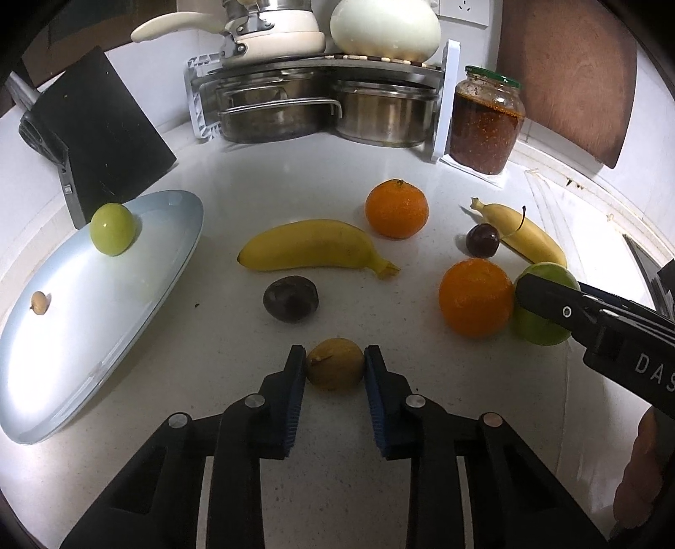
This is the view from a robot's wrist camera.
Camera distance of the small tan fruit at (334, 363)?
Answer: The small tan fruit at (334, 363) is at a depth of 0.108 metres.
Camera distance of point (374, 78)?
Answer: Point (374, 78) is at a depth of 0.270 metres.
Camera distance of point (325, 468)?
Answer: Point (325, 468) is at a depth of 0.095 metres.
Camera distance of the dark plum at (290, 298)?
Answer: The dark plum at (290, 298) is at a depth of 0.130 metres.
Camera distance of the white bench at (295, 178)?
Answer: The white bench at (295, 178) is at a depth of 0.259 metres.
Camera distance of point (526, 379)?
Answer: Point (526, 379) is at a depth of 0.117 metres.
